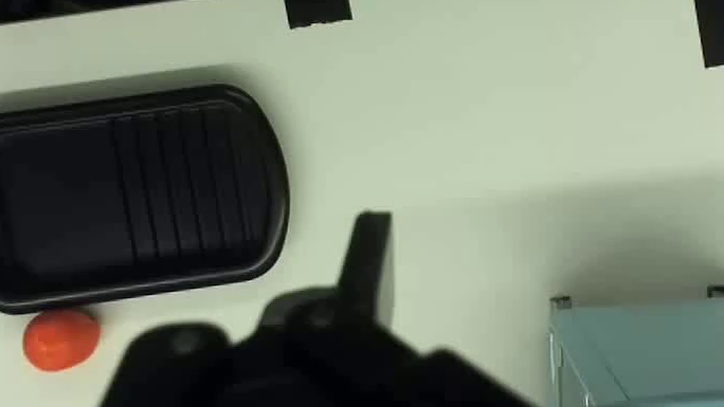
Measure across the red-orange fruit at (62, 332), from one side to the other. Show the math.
Actual size ≈ 4.7 cm
Opposite edges: (61, 308), (64, 370)
Size in the image = √((64 − 61)² + (370 − 308)²) = 62 px
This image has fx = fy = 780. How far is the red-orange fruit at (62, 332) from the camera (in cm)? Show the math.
Depth = focal length × actual size / size in the image = 780 × 4.7 / 62 = 59.1 cm
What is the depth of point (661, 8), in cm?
62.9
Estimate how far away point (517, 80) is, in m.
0.628
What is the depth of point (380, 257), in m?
0.136
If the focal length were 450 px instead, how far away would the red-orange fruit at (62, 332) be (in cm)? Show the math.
Depth = focal length × actual size / size in the image = 450 × 4.7 / 62 = 34.1 cm
